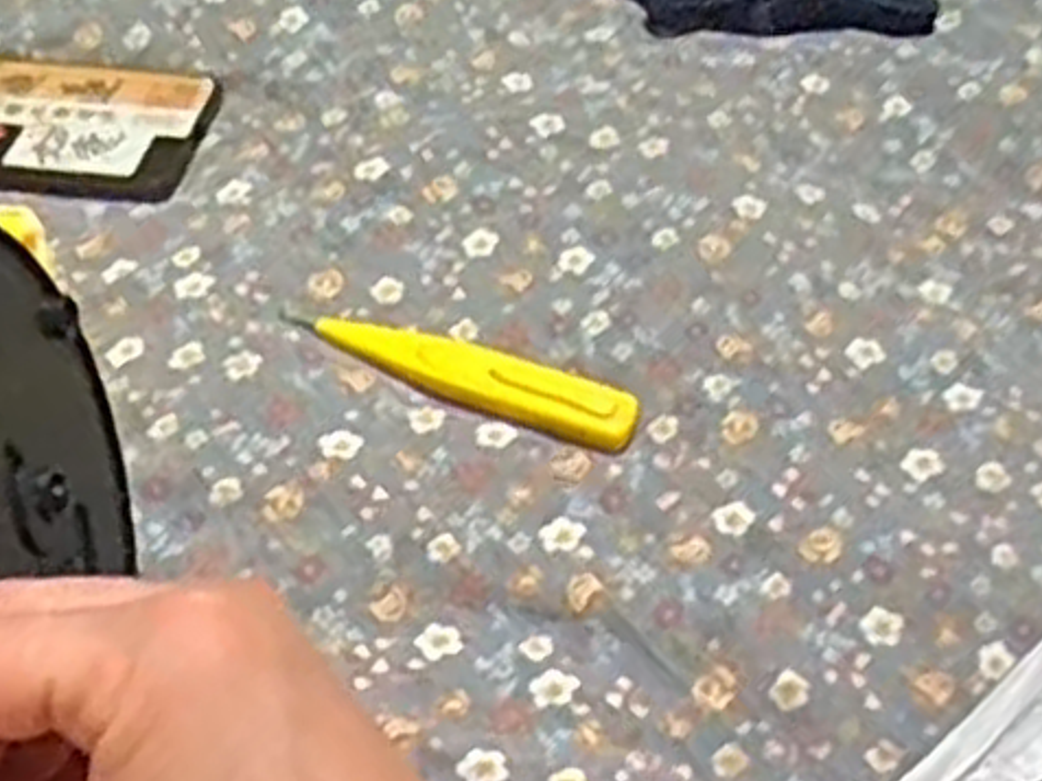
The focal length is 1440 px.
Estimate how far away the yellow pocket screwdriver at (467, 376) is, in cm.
47.8
